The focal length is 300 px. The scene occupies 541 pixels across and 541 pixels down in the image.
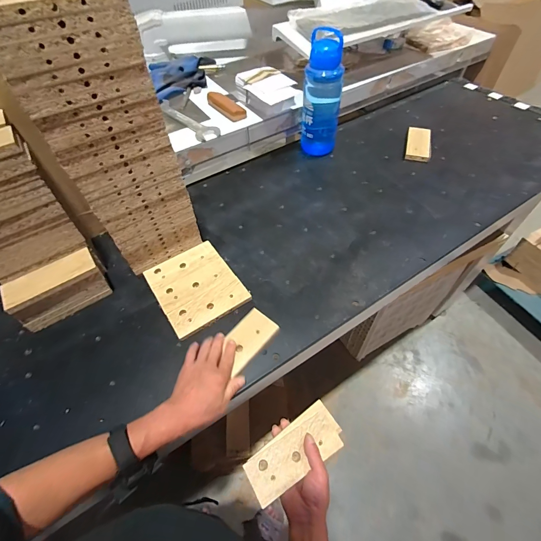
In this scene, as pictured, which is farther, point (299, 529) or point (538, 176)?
point (538, 176)

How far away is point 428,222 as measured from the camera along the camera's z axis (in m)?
0.755

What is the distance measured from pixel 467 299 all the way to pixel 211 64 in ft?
5.358

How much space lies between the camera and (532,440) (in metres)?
1.241

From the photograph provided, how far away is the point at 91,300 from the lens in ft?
2.108

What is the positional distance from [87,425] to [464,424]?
1.433 meters

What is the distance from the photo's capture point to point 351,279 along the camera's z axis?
0.664 metres

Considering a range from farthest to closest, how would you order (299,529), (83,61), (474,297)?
1. (474,297)
2. (299,529)
3. (83,61)

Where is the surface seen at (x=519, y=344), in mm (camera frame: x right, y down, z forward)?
(1233, 366, 1500)

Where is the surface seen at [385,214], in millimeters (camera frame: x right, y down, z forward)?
(294, -143, 776)

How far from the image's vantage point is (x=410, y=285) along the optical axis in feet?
2.254

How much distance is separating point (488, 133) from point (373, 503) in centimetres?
133.7

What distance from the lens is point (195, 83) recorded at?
98.4cm

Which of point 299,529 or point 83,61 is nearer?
point 83,61

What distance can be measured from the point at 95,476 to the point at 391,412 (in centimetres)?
124.1

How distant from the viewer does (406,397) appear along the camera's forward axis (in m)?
1.347

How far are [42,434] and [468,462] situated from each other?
57.18 inches

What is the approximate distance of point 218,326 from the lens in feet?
2.008

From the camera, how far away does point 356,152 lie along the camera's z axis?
932mm

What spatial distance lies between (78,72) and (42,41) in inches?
1.69

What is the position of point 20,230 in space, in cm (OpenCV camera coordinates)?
(-43.9, -7.1, 53.2)

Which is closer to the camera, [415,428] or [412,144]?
[412,144]

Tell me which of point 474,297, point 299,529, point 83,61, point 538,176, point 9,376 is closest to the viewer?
point 83,61
